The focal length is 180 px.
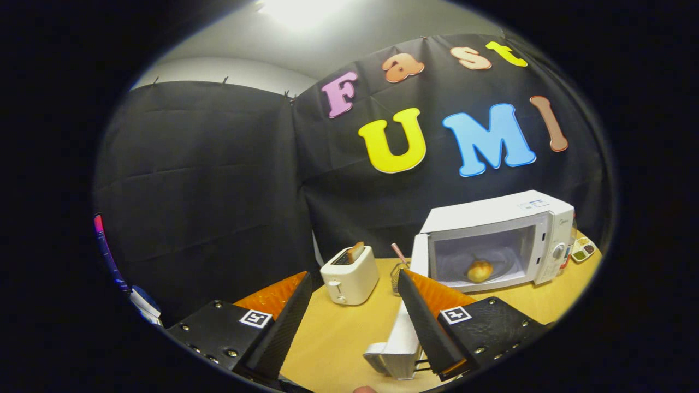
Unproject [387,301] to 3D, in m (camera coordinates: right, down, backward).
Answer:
(0.098, 0.335, -0.456)

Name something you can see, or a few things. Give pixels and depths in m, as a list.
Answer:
- table [338,333]: 0.347 m
- far-edge microwave [496,240]: 0.456 m

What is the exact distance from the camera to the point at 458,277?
39.6 centimetres

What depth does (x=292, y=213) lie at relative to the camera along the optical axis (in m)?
0.89

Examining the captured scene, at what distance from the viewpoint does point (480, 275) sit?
327mm

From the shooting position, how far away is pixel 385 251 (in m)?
0.83

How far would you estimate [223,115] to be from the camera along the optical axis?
612 millimetres

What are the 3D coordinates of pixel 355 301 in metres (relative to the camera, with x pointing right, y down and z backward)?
(0.002, 0.326, -0.451)

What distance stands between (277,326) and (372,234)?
31.34 inches

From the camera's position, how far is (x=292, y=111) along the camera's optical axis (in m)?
0.97

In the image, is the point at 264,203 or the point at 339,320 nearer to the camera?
the point at 339,320

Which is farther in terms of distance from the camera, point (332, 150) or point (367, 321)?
point (332, 150)

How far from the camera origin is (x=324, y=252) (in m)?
1.01

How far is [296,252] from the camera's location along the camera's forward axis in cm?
86.8

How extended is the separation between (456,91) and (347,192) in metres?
0.77

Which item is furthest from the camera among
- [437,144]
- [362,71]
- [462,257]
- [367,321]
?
[362,71]

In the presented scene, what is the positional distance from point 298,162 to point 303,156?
0.165 ft

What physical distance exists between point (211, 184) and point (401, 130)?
87.2cm
